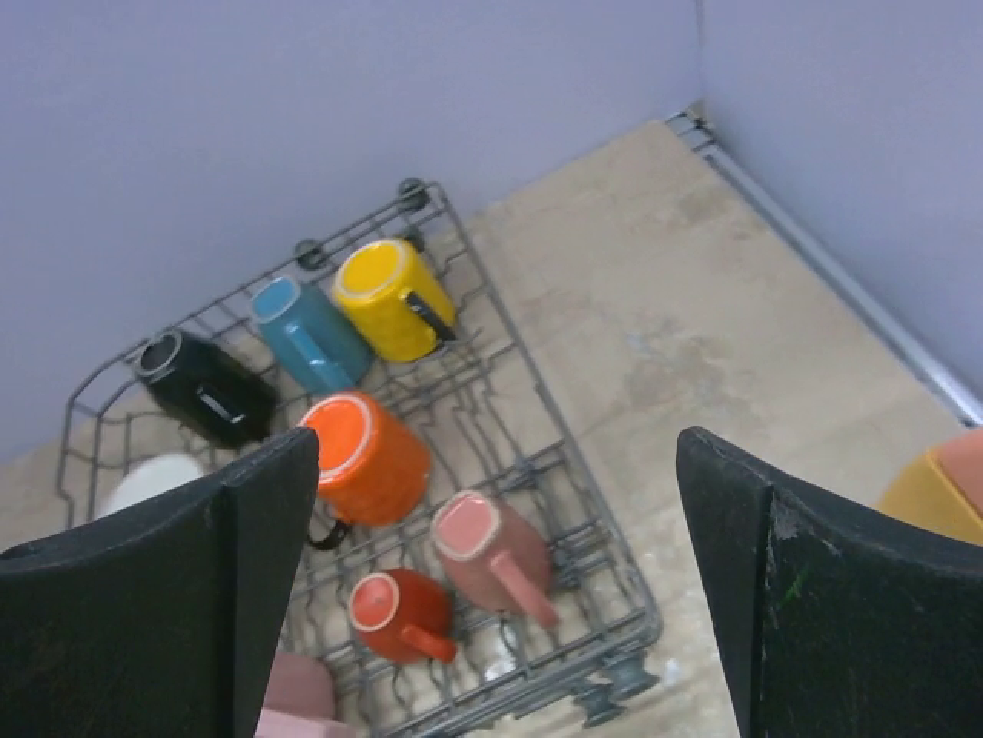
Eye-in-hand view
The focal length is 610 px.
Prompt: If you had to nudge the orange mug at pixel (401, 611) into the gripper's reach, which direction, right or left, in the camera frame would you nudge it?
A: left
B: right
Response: B: right

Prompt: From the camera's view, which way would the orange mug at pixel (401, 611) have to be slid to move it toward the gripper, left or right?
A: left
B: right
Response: B: right

